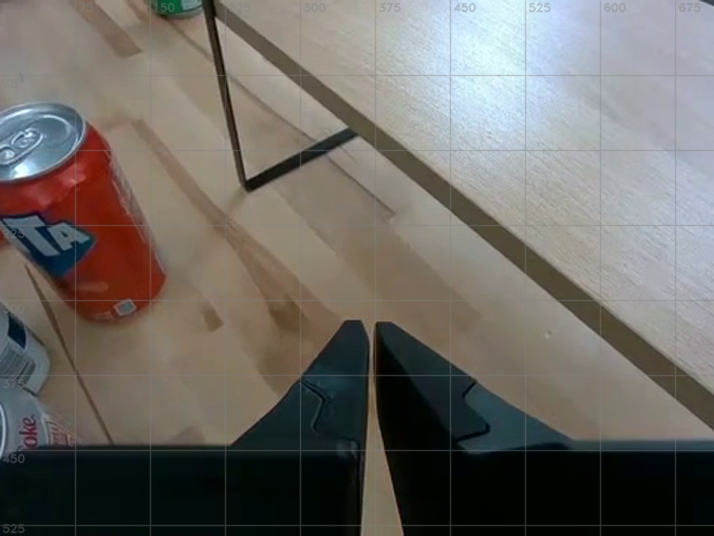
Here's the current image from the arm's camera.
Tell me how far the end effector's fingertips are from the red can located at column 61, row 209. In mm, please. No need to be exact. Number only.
181
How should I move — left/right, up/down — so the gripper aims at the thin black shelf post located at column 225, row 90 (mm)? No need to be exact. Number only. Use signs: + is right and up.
(-77, +51)
